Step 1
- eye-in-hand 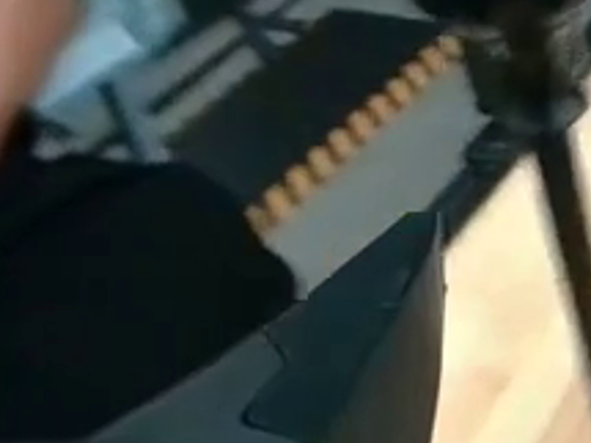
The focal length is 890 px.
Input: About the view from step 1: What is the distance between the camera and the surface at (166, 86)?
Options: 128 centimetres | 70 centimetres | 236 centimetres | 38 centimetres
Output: 236 centimetres
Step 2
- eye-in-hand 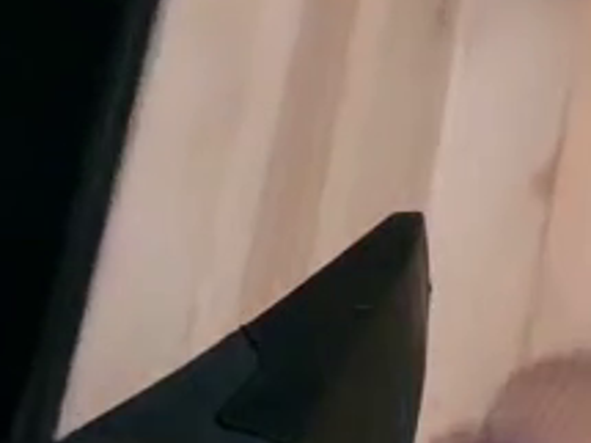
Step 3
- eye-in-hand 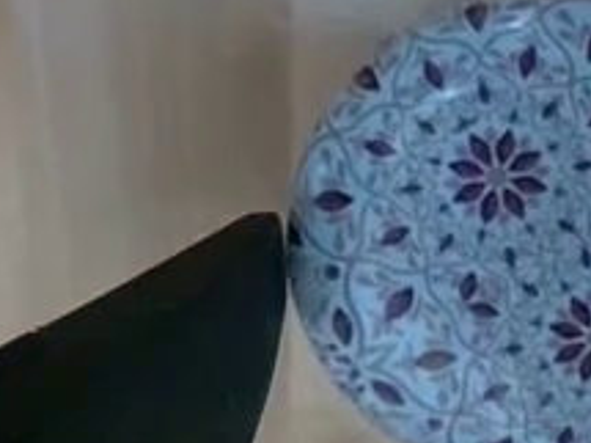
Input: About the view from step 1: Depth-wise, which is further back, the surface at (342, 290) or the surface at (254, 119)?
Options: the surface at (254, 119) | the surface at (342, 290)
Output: the surface at (254, 119)
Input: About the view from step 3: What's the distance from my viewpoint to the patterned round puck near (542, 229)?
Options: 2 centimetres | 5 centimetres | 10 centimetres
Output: 10 centimetres
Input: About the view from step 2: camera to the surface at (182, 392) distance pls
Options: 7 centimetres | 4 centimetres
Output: 7 centimetres
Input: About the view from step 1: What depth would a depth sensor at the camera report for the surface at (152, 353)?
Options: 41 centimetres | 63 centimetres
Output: 63 centimetres
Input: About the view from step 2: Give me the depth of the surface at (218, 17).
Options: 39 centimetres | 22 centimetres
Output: 39 centimetres
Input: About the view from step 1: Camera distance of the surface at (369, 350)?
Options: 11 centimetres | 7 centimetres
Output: 7 centimetres
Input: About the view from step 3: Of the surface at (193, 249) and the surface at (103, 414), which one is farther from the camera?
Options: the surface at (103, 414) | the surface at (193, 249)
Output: the surface at (193, 249)
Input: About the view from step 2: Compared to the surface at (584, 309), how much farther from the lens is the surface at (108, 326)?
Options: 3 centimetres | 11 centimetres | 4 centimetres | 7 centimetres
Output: 11 centimetres
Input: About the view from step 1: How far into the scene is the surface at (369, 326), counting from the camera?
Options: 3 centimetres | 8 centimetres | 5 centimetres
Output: 8 centimetres
